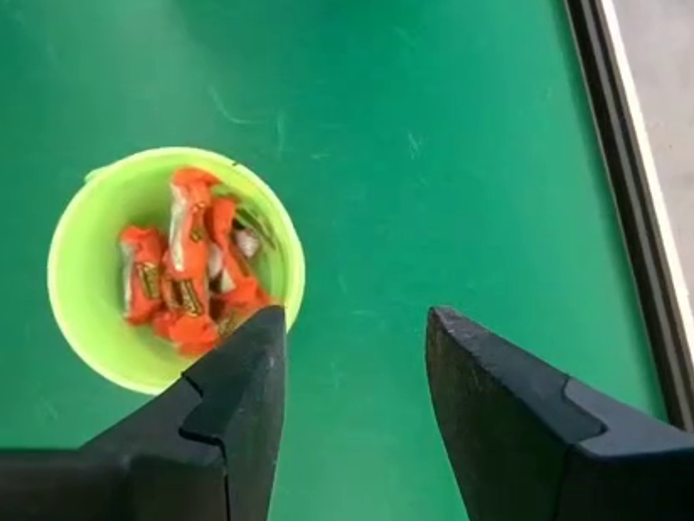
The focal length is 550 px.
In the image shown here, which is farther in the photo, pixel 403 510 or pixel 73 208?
pixel 403 510

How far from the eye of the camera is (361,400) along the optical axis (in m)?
0.43

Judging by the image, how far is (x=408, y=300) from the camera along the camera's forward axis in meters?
0.45

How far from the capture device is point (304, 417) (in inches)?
16.86

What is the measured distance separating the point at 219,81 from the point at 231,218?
0.469 ft

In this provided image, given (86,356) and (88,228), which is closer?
(86,356)

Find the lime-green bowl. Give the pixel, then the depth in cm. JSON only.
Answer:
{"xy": [93, 324], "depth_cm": 33.6}

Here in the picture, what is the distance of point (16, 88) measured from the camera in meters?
0.43

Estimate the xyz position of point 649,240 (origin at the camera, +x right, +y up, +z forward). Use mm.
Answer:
(248, 17, 462)

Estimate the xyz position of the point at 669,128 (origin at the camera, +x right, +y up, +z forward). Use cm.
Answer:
(81.0, 33.2, 140.9)

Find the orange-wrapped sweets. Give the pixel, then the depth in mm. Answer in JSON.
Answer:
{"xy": [182, 265], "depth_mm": 359}

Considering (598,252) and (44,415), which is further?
(598,252)

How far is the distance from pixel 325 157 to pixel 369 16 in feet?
0.44

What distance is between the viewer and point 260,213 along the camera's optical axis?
370 millimetres

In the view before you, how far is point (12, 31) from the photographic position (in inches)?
17.21

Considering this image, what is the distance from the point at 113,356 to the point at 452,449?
28.7cm

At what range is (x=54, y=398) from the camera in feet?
1.34

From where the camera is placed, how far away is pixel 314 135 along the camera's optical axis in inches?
17.95

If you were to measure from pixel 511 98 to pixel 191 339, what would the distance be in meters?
0.33
